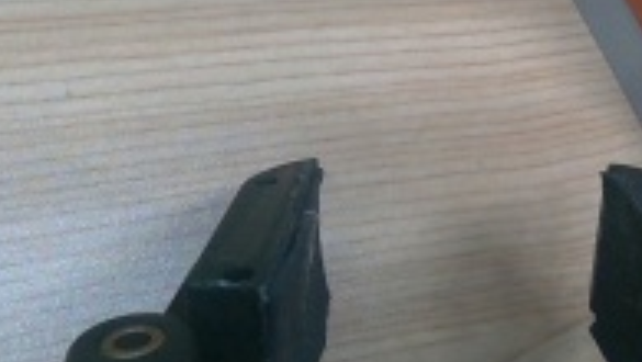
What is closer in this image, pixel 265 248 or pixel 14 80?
pixel 265 248

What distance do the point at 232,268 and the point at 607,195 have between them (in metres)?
0.050

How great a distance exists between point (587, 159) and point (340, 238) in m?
0.049

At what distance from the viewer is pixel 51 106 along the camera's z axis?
12.2 cm

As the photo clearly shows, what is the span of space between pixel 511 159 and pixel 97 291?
2.82 inches

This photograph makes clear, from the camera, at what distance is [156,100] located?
4.91 inches

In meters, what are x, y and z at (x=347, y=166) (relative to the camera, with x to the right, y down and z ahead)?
(0.005, -0.002, 0.122)

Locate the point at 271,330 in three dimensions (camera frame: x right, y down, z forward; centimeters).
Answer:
(-0.5, 1.5, 7.1)

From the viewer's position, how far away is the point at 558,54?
0.138 m

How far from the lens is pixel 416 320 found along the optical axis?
110mm

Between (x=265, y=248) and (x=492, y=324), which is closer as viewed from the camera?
(x=265, y=248)

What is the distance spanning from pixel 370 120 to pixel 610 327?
0.055m

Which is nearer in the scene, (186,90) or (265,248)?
(265,248)

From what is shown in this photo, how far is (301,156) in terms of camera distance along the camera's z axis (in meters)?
0.122

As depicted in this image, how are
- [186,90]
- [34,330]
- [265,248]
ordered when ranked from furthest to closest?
[186,90]
[34,330]
[265,248]

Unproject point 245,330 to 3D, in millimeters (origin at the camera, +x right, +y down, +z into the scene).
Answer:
(-7, 15, 71)

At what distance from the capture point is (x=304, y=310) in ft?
0.273

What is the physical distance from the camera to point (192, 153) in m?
0.121

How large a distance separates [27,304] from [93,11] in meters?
0.055

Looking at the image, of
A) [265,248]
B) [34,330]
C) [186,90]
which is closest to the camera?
[265,248]

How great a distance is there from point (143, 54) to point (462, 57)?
0.058 meters

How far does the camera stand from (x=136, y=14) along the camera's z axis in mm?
133

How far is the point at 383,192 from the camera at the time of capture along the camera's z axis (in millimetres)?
120
